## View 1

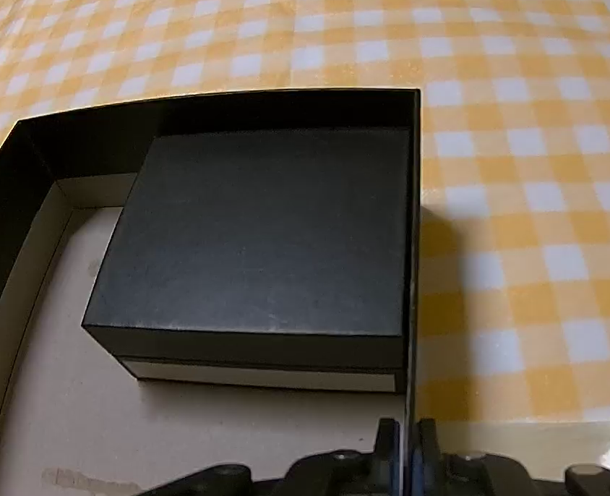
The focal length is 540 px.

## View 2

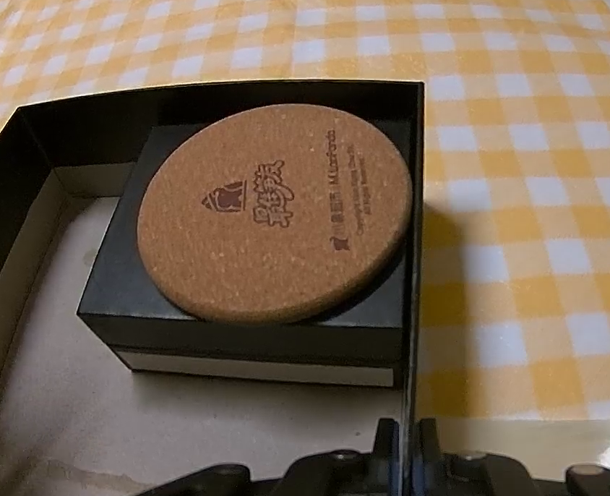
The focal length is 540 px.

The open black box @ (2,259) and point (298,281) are one hundred sixty millimetres apart.
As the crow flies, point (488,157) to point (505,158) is nine millimetres.
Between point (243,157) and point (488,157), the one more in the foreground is point (243,157).
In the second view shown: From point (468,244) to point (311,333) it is one hundred one millimetres.
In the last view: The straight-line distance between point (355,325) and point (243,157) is seventy-eight millimetres.
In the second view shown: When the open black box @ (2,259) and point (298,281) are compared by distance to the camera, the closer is point (298,281).
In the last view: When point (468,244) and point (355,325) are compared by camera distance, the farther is point (468,244).
